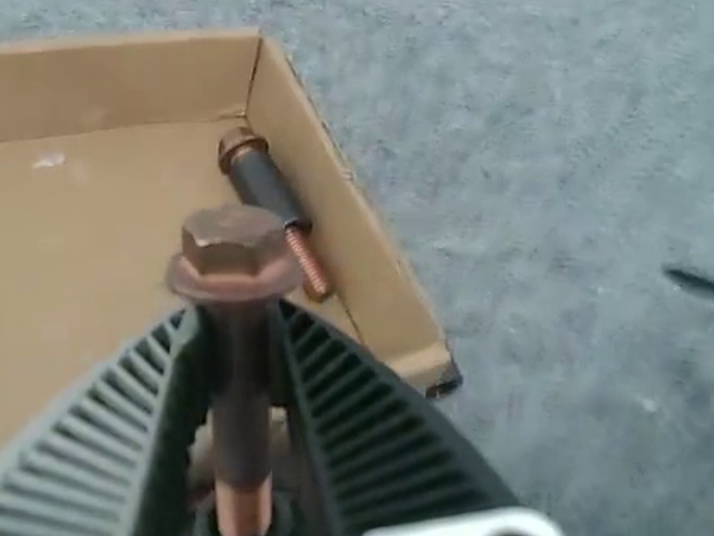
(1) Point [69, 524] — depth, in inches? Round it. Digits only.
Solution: 3
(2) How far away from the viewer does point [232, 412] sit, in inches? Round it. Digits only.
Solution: 5
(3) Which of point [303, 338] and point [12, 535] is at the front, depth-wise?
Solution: point [12, 535]
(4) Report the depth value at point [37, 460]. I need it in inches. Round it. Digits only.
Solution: 3
